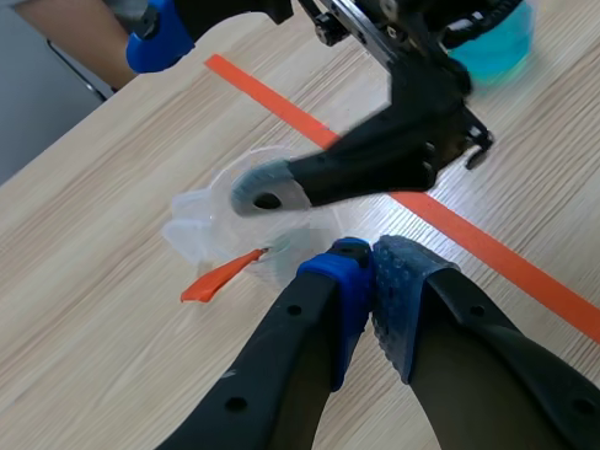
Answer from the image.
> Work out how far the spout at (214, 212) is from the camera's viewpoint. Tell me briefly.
The spout at (214, 212) sits about 358 mm away.
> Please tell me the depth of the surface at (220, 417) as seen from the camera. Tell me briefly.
Roughly 65 mm from the viewpoint.
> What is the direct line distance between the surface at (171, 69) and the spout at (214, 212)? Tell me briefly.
roughly 301 mm
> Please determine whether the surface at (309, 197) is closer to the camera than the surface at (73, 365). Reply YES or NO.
YES.
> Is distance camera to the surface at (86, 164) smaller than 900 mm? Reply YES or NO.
YES.
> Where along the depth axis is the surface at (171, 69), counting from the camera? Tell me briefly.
Its depth is about 586 mm.
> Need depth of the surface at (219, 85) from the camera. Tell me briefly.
544 mm, roughly.
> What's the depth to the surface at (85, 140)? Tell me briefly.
The depth is 567 mm.
